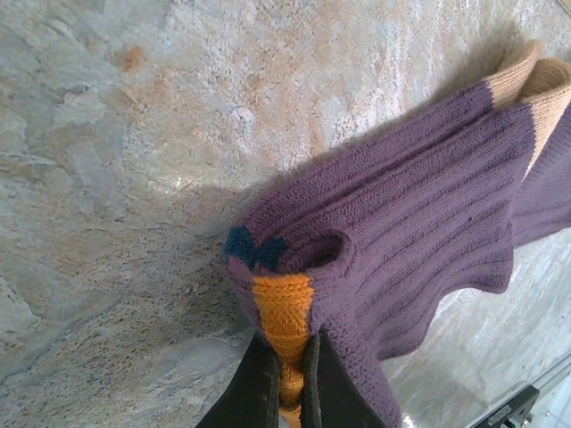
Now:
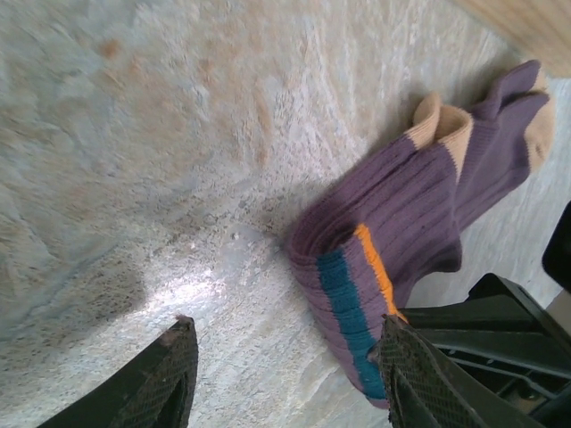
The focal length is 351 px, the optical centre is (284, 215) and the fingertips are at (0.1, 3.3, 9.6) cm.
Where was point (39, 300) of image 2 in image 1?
[17, 366]
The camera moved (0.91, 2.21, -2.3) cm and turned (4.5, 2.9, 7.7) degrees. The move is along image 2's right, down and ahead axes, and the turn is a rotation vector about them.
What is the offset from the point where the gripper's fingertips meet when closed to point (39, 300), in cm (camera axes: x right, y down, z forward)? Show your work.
In image 1: (17, 366)
Lens distortion: small
With the camera's turn undone = (17, 366) rotated by (-4.5, -2.9, -7.7) degrees = (2, 446)
Parallax in y = 446 − 300 = 146 px
Pixels from centre = 446 − 215 = 231 px
Depth = (focal length × move down − pixels from centre × move ahead) / parallax = (351 × 2.21 − 231 × (-2.3)) / 146 = (775.71 − (-531.3)) / 146 = 1307.01 / 146 = 9.0 cm
Right of the camera = (x − centre x) × depth / focal length = (39 − 284) × 9.0 / 351 = -6.3 cm
Down from the camera = (y − centre y) × depth / focal length = (300 − 215) × 9.0 / 351 = 2.2 cm
Offset = (right, down, depth) − fingertips = (-6.3, 2.2, 9.0) − (0.1, 3.3, 9.6) = (-6.4, -1.1, -0.6) cm
If I closed now, would that point be between the fingertips? no
